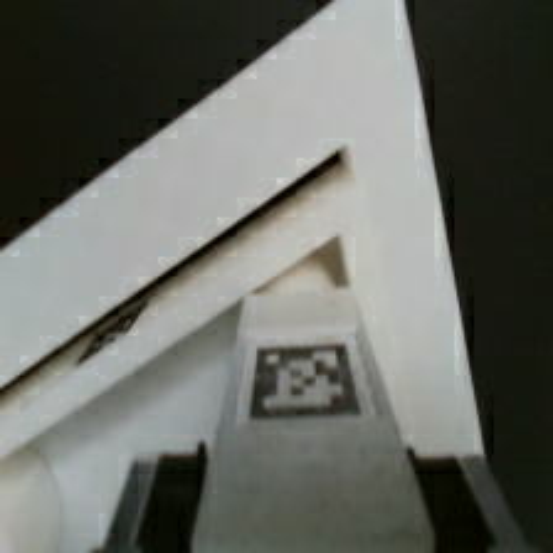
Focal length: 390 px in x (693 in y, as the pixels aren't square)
distance from camera to the spot at pixel 137,206 (centimeters)	10.5
distance camera to the spot at pixel 455,262 (centimeters)	13.3
farthest of the spot at pixel 499,408 and the spot at pixel 248,99	spot at pixel 499,408
the spot at pixel 366,354 → the spot at pixel 499,408 length (centimeters)	9.2
the spot at pixel 218,292 vs the spot at pixel 366,354 closest	spot at pixel 366,354
the spot at pixel 388,124 range from camera (centimeters)	10.0
